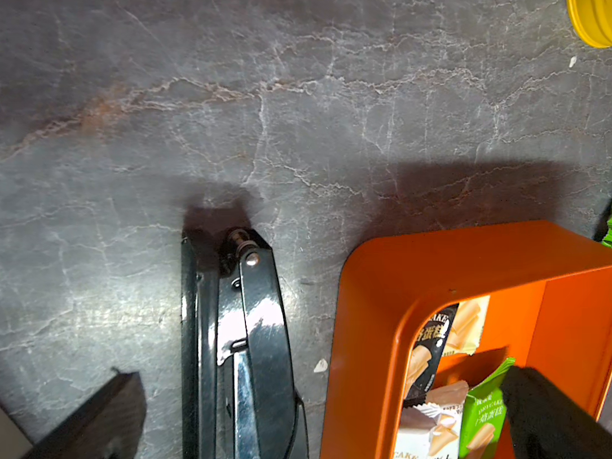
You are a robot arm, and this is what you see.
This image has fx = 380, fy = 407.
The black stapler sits 8 centimetres from the gripper's fingertips.
